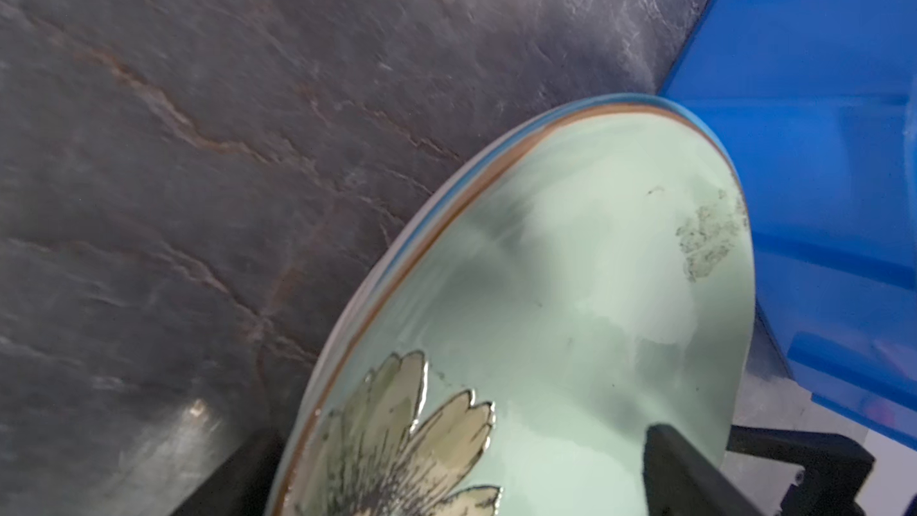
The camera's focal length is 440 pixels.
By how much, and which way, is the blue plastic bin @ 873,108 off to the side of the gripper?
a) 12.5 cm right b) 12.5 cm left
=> a
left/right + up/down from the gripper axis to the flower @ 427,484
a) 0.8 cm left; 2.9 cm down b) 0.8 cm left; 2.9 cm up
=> a
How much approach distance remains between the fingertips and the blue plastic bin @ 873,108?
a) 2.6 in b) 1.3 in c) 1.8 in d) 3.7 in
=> a
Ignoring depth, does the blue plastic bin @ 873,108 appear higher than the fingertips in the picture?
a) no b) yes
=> b
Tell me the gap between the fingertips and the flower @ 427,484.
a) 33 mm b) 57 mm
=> a
